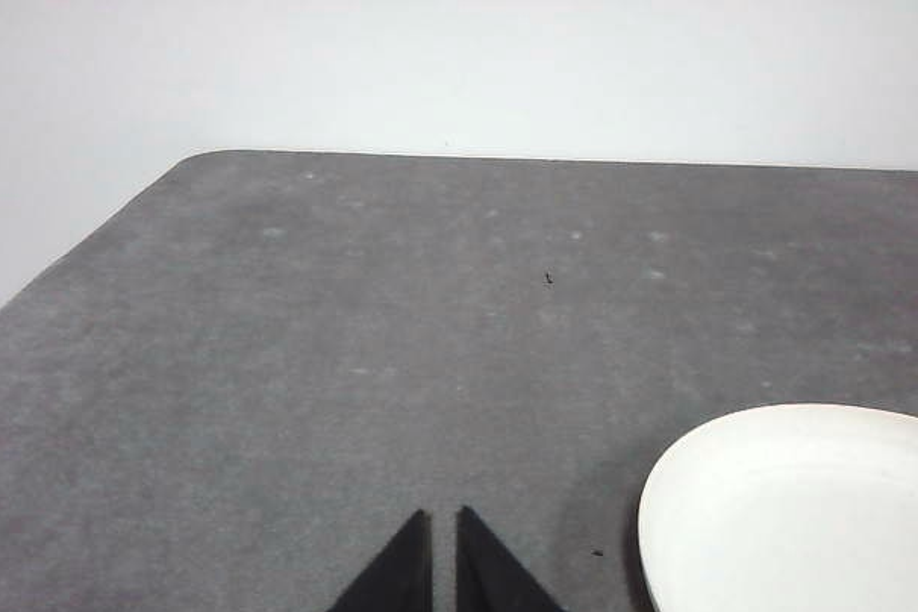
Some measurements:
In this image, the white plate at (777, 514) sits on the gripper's right.
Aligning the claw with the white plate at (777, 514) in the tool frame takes 13.9 cm right and 9.1 cm down.
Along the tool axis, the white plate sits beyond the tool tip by 14.6 cm.
